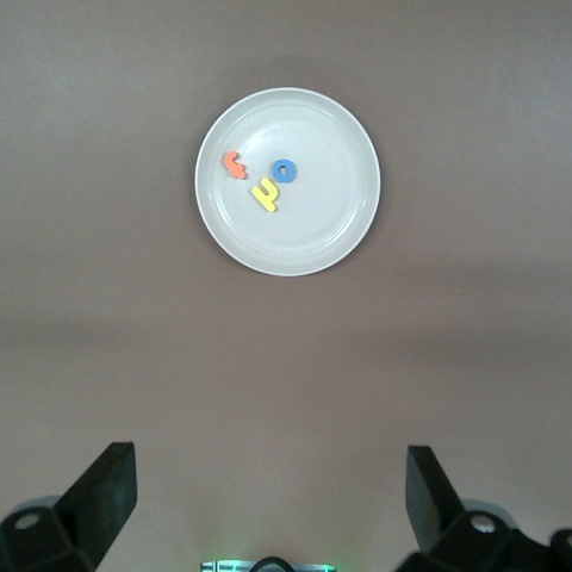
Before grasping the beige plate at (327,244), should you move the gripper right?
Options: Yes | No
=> Yes
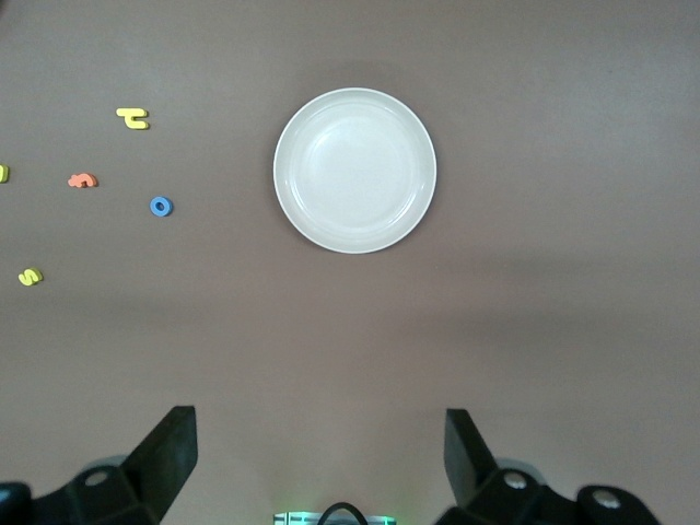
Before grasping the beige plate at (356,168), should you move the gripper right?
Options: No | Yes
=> Yes
